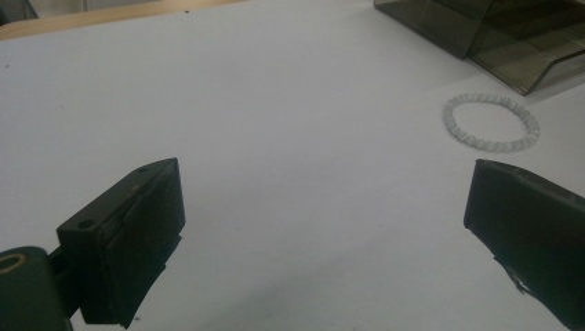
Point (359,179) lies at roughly 17.5 centimetres from the camera.
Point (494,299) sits 13.0 centimetres from the camera.
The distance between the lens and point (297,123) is 20.7 centimetres.
